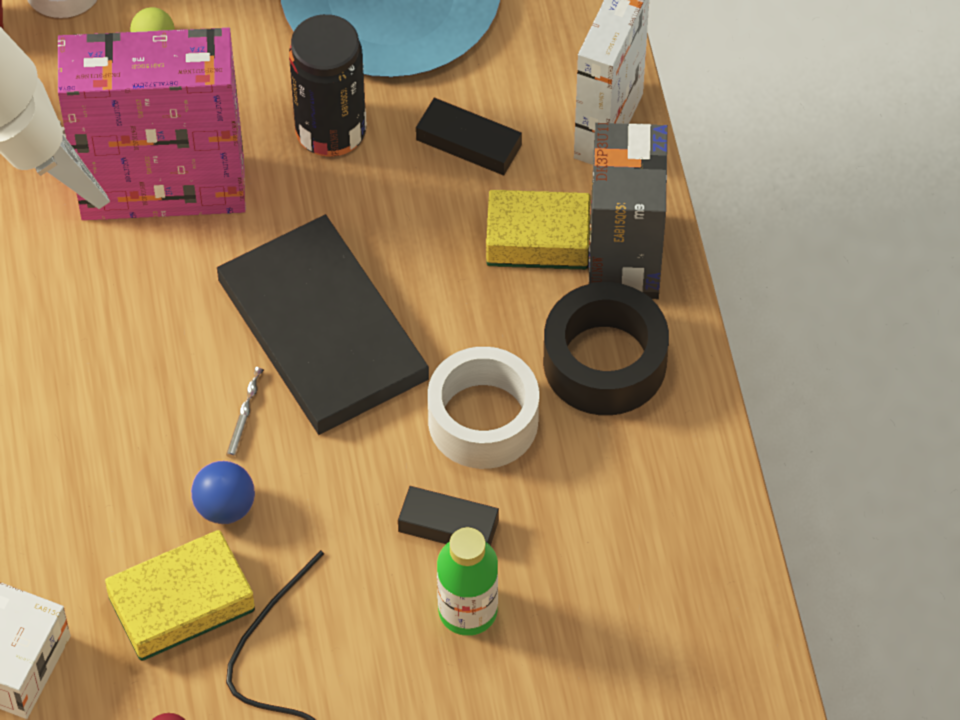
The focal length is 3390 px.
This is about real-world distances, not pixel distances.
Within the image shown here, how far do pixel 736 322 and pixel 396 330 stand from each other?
1.00 metres

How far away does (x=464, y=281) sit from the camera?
3170mm

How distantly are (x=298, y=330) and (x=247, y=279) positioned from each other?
0.07 m

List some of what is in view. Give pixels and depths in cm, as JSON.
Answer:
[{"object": "ball", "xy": [223, 492], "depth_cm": 299.5}, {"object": "box", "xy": [610, 70], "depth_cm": 309.6}]

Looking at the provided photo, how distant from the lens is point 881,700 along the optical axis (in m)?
3.78

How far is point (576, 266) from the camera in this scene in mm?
3172

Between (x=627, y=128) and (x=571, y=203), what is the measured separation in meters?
0.12

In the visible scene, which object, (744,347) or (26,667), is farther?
(744,347)

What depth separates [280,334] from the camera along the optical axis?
10.207 feet

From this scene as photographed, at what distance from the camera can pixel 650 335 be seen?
3.08 meters

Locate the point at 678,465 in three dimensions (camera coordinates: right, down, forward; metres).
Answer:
(0.180, 0.096, 3.070)

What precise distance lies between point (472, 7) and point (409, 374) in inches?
16.91

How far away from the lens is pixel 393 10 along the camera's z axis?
3326 millimetres

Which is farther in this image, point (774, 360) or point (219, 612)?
point (774, 360)

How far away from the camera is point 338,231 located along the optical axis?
3199 millimetres

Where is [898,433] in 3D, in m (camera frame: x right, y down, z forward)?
(0.489, 0.086, 3.957)

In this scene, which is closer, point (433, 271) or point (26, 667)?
point (26, 667)

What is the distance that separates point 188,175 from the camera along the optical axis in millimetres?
3150
